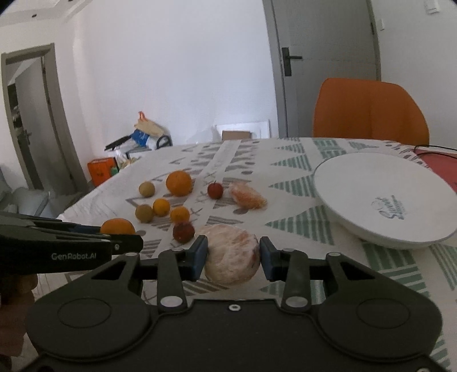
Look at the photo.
5 centimeters wide hole, the loose fruits pass or not
Answer: yes
Camera-to-loose fruits range in centimeters? Reply in plain English.
Answer: The distance from the camera to the loose fruits is 28.0 centimeters.
How far is the white bowl from where the picture was taken in centimeters? Reply in plain English.
Answer: The white bowl is at a depth of 23.8 centimeters.
